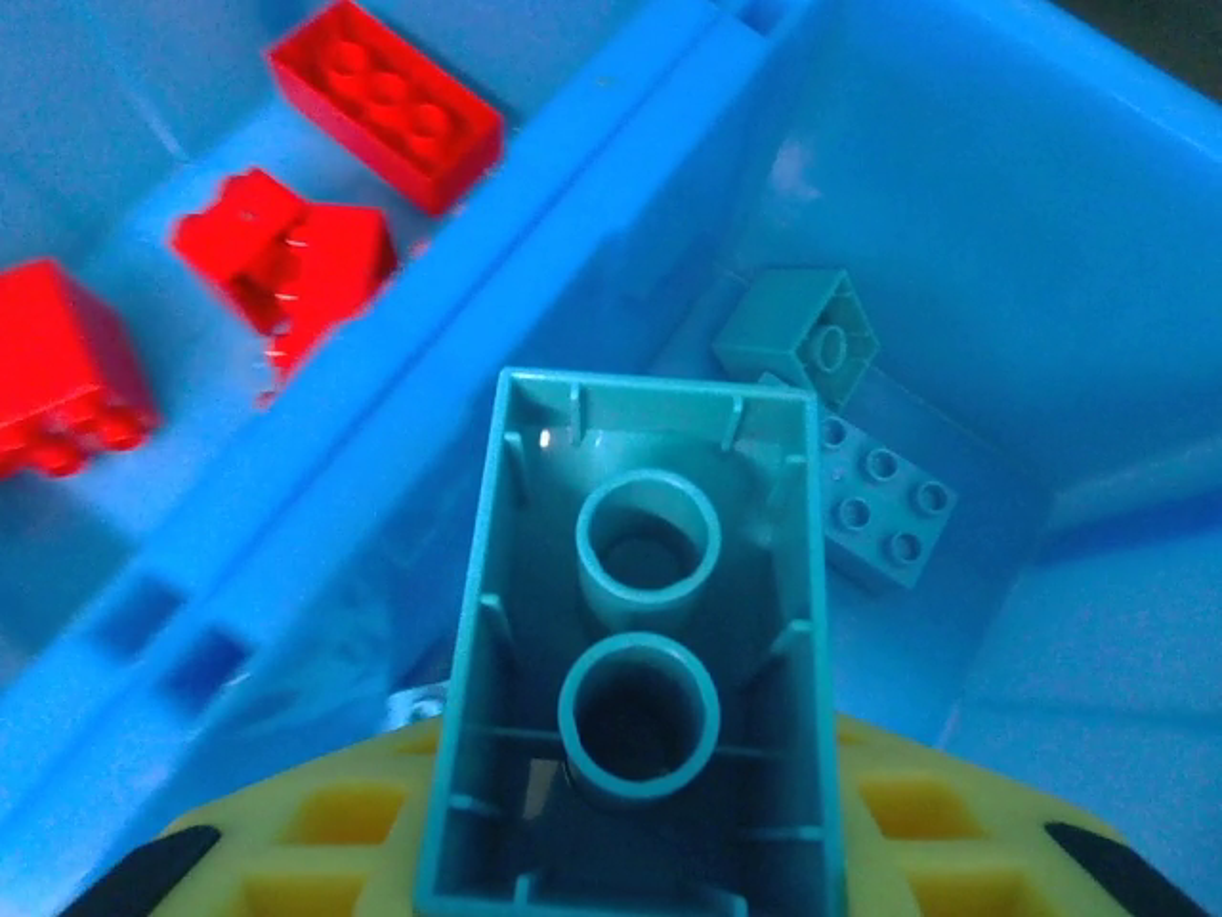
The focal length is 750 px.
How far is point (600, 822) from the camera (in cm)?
8.3
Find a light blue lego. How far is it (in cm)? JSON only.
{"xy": [638, 753], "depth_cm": 9.3}
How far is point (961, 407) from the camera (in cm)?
22.1
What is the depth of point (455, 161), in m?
0.22
